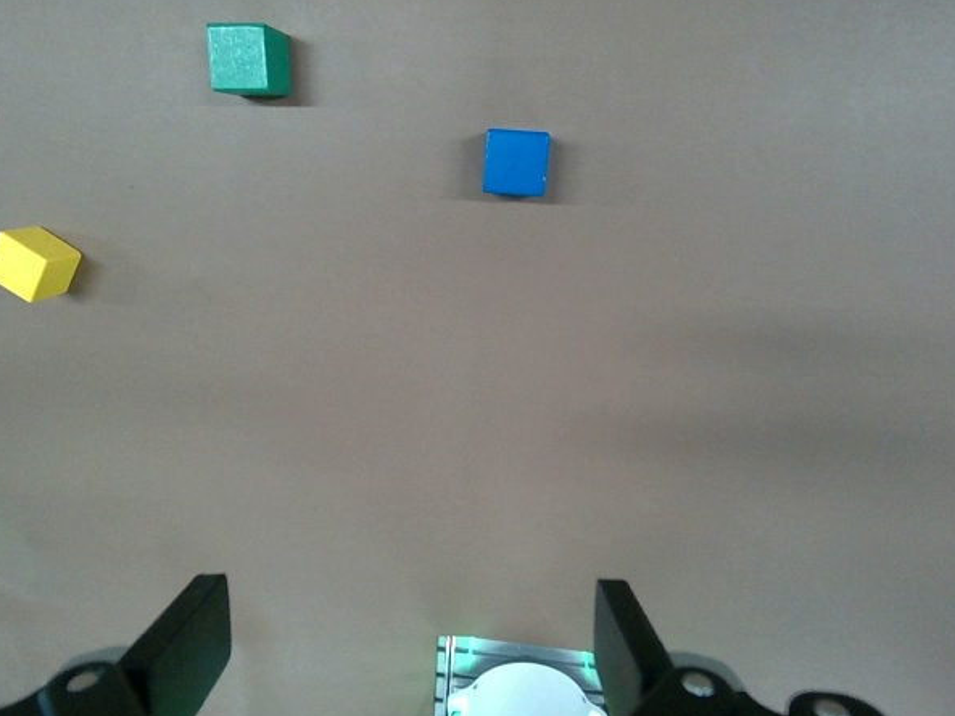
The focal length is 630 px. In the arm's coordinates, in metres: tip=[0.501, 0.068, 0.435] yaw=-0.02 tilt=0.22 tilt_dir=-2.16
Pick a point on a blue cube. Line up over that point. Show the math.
Blue cube: pixel (514, 153)
Where the gripper would land: (499, 289)
Offset right in the image ≈ 0.015 m
Offset up in the image ≈ 0.119 m
Image right, in the arm's axes = (cos(yaw), sin(yaw)) = (cos(-0.02), sin(-0.02)) = (1.000, -0.020)
Image up, in the arm's axes = (-sin(yaw), cos(yaw)) = (0.020, 1.000)
Move = offset right × image right + offset up × image up = 0.015 × (1.000, -0.020) + 0.119 × (0.020, 1.000) = (0.017, 0.119) m
New position = tip + move = (0.501, 0.068) + (0.017, 0.119) = (0.518, 0.187) m
Distance to move = √(0.017² + 0.119²) = 0.120 m
Lined up to begin with (within 0.02 m)? 0.120 ≥ 0.02, so no
